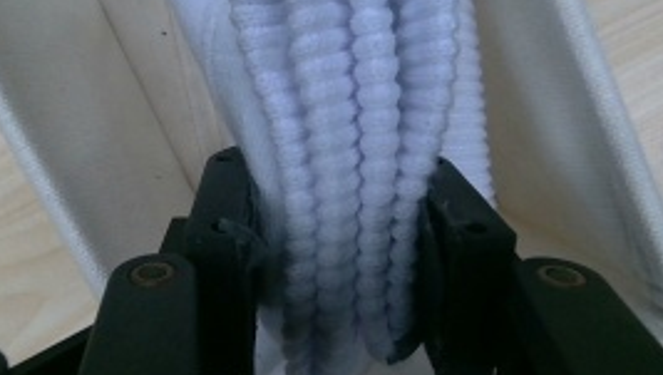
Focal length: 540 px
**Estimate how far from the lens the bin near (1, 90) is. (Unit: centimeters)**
Depth: 9.2 centimeters.

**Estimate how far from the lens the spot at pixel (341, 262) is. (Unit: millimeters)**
It's roughly 90 millimeters from the lens.

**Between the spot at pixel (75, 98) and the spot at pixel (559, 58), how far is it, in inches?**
Just about 4.0 inches.

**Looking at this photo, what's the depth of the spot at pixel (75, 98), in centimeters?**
Roughly 11.8 centimeters from the viewpoint.

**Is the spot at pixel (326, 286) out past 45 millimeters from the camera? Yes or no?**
yes

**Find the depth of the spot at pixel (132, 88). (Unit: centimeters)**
About 17.4 centimeters from the camera.

